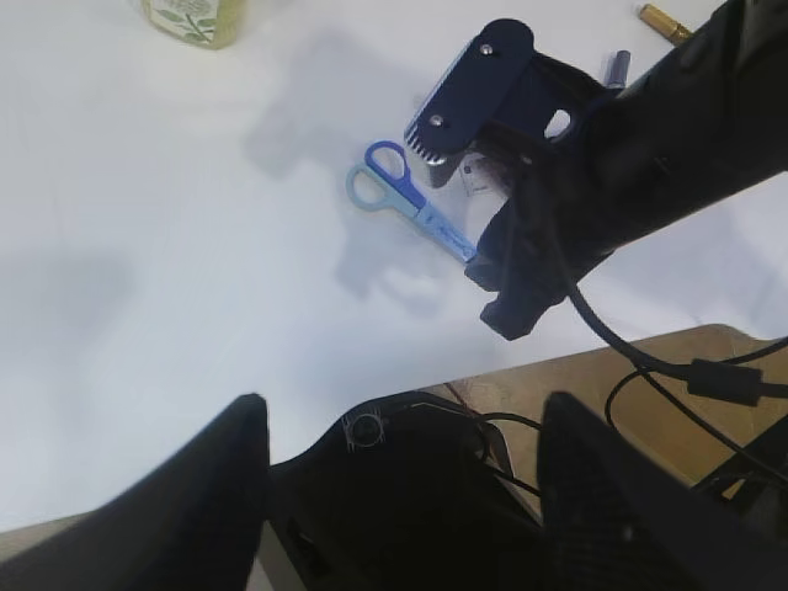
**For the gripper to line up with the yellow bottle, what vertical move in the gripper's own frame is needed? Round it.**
Around 0.08 m up, I think.

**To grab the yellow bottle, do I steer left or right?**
Left, no doubt.

